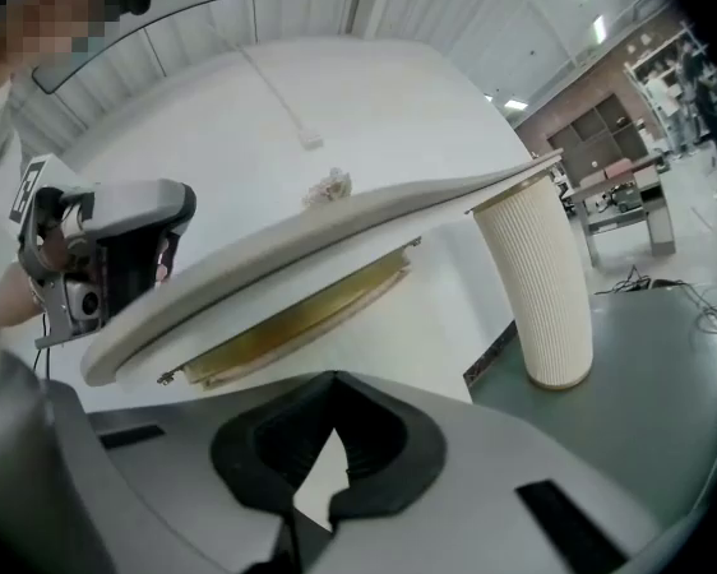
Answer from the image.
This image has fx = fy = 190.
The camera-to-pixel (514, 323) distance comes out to 93.5 cm.
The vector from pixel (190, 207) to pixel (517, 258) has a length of 72.9 cm.
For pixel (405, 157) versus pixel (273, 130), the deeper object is pixel (405, 157).
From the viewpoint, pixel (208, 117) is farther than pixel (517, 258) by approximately 8.8 cm.
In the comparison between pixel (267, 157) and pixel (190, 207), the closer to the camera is pixel (190, 207).
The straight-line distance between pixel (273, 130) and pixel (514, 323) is 157.9 cm.
